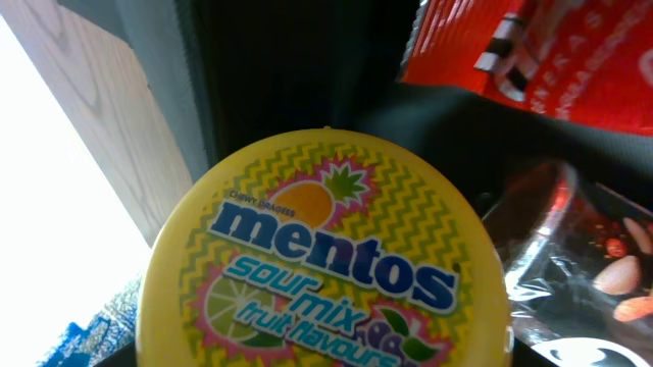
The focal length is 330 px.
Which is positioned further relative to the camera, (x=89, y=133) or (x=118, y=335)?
(x=118, y=335)

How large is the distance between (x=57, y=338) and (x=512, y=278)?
35.21 inches

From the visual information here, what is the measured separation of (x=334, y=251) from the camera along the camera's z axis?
6.8 cm

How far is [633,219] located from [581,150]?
30 millimetres

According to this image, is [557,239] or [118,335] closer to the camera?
[557,239]

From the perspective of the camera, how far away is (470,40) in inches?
3.65

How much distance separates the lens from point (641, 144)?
4.00 inches

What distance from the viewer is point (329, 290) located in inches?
2.51

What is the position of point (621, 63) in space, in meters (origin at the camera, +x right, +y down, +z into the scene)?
(0.057, -0.022, 0.062)

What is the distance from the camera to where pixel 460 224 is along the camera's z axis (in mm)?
71

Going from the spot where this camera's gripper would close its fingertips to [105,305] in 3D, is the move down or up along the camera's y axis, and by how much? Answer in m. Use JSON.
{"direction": "down", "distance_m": 0.241}

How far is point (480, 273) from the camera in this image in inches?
2.58

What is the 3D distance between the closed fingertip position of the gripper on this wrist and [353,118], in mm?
87

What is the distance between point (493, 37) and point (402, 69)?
0.085ft

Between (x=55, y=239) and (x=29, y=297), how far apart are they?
13.8cm

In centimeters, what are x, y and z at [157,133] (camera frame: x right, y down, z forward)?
(-15.2, -4.5, 30.3)

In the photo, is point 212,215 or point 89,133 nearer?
point 212,215

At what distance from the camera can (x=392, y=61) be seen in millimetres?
124

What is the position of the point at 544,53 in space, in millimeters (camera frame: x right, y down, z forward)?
(51, -30, 76)

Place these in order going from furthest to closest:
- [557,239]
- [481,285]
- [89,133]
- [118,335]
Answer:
[118,335], [89,133], [557,239], [481,285]

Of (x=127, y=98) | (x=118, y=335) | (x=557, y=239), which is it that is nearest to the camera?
(x=557, y=239)

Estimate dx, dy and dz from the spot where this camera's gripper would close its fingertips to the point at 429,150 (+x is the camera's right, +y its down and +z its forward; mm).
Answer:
(46, -48, 49)

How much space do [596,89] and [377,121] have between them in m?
0.09

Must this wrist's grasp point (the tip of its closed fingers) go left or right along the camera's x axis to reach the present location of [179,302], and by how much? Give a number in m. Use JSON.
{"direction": "left", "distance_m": 0.027}

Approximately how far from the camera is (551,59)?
75mm

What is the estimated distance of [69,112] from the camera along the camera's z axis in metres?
0.42
